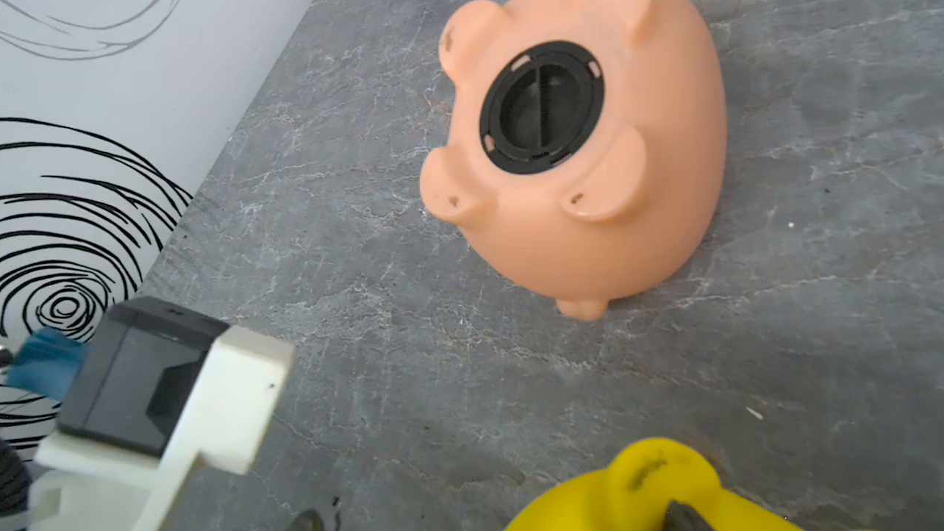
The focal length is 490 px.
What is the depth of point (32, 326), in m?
0.453
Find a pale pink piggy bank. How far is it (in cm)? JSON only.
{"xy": [574, 176], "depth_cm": 14.4}
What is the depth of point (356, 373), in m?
0.276
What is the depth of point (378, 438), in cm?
24.9
